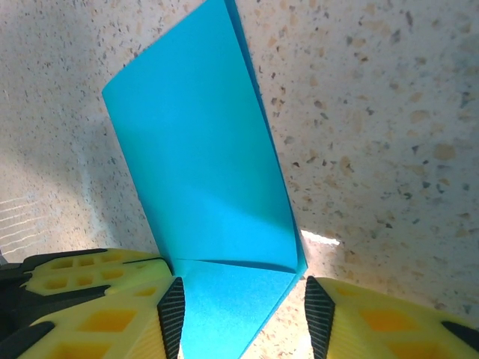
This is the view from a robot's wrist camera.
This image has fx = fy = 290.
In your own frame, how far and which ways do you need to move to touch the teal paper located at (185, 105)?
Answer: 2.5 cm left, 4.7 cm up and 5.5 cm forward in the hand's frame.
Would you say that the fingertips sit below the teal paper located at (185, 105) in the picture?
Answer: Yes.
